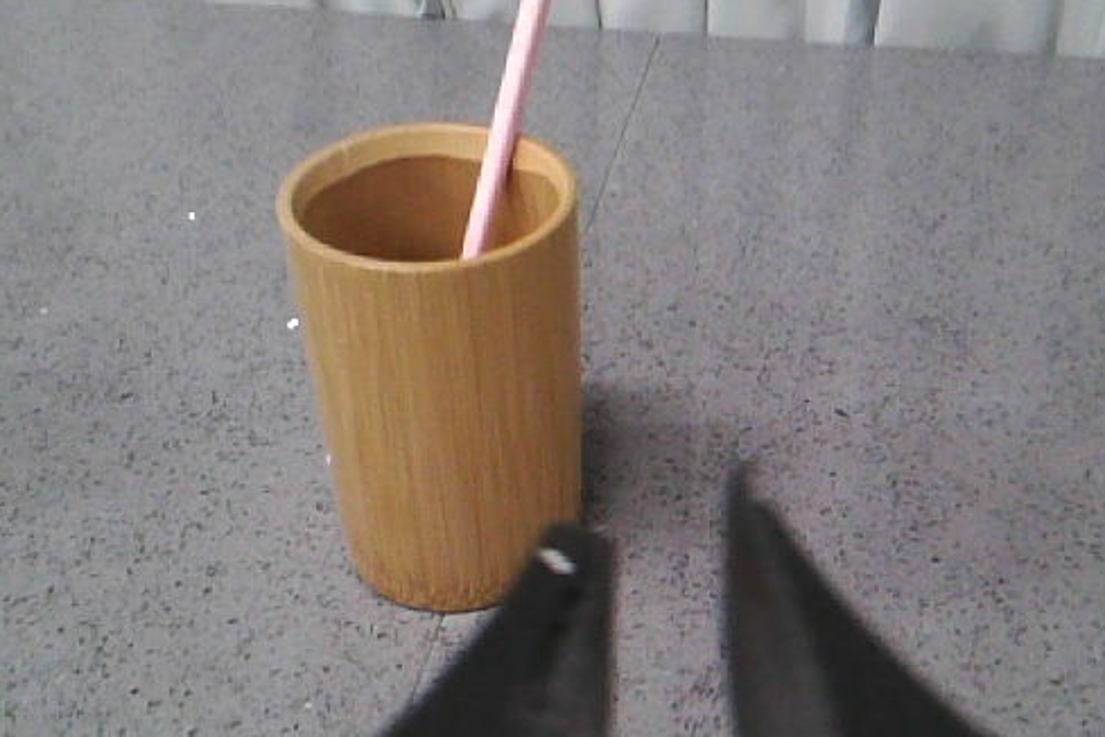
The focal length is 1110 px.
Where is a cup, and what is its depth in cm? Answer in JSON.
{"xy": [439, 353], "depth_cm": 29.4}
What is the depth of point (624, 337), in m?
0.468
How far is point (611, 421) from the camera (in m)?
0.425
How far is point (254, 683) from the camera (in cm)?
33.1
